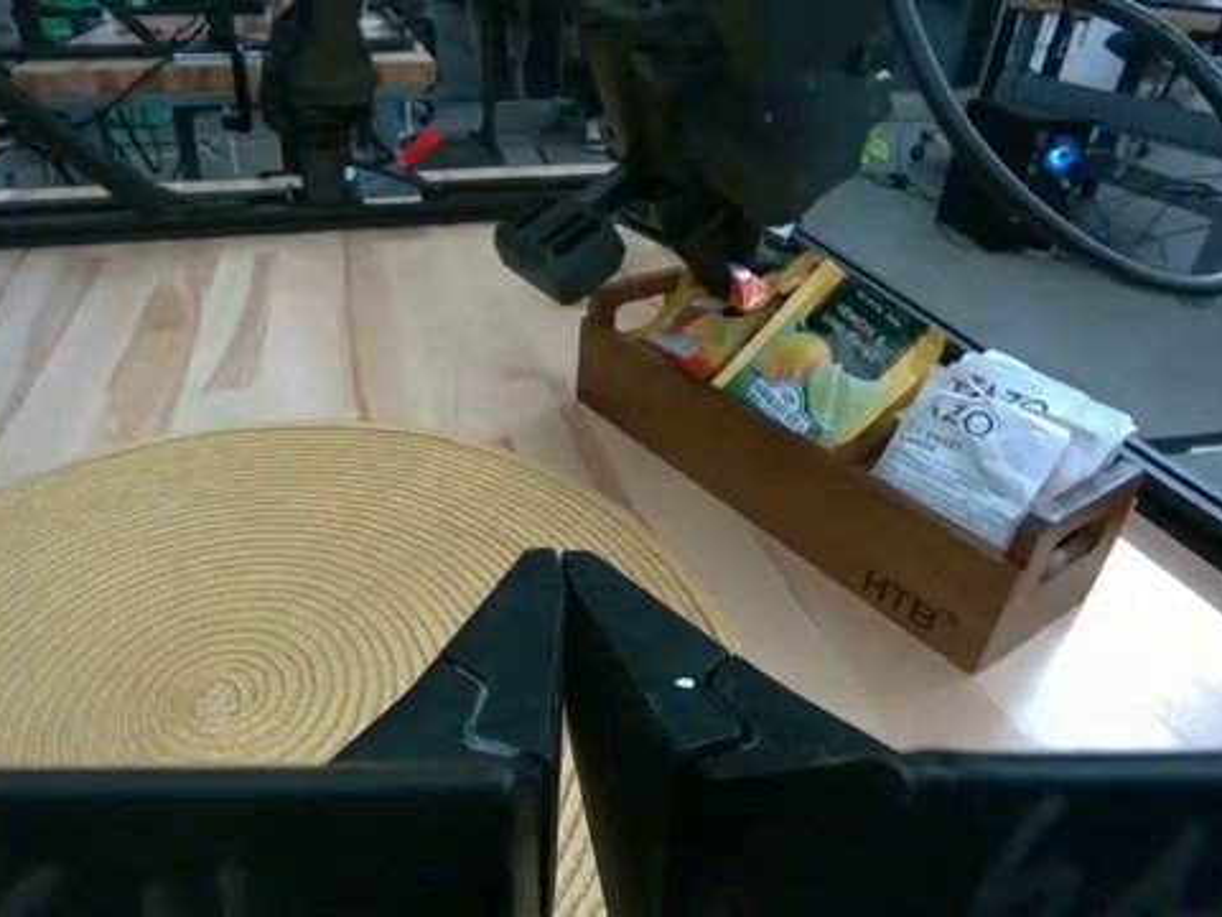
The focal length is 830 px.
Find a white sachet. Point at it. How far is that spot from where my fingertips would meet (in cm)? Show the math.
Where the fingertips would meet: at (575, 598), depth: about 10.9 cm
White sachet: at (976, 449), depth: about 28.2 cm
Ahead = object depth - fingertip depth = 28.2 - 10.9 = 17.3 cm
Right of the fingertips: about 15.5 cm
Down from the fingertips: about -2.1 cm
Straight-line distance = sqrt(ahead^2 + right^2 + down^2) = sqrt(17.3^2 + 15.5^2 + (-2.1)^2) = 23.3 cm
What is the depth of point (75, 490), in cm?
38.6
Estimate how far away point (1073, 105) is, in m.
3.01
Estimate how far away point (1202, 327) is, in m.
2.67
